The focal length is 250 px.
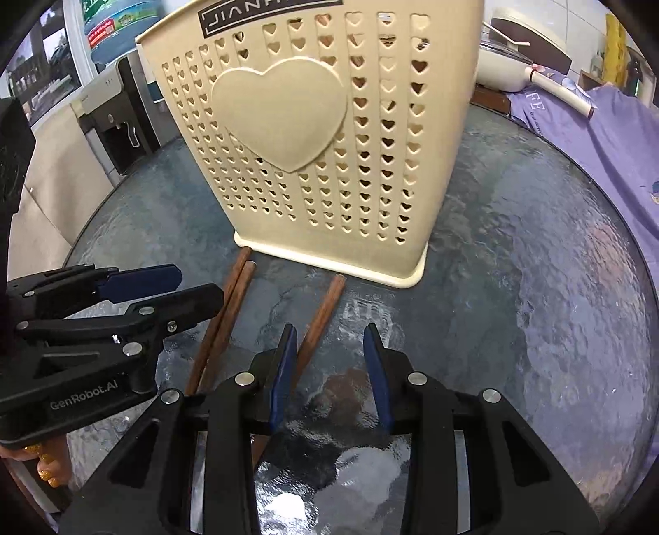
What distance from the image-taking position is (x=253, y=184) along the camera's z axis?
12.3 centimetres

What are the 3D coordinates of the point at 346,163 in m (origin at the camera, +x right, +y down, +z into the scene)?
(0.007, -0.040, 0.095)

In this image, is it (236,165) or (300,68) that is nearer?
(300,68)

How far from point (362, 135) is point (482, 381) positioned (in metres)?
0.13

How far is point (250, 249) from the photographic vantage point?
6.77 inches

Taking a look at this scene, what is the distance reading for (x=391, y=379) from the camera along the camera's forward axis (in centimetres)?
7.3

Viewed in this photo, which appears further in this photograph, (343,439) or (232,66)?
(343,439)

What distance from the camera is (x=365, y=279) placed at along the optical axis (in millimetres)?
150

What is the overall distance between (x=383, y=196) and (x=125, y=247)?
25.6cm

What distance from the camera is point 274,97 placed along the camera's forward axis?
7.4 cm

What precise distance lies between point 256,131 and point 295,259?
89 mm

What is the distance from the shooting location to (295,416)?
0.363 ft

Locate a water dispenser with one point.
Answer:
(111, 119)

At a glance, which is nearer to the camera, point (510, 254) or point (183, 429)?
point (183, 429)

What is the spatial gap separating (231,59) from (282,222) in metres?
0.09

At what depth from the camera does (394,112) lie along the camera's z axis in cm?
6.7

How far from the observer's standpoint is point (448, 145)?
0.233ft

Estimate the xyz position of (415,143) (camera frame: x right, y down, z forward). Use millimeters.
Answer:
(29, -41, 74)
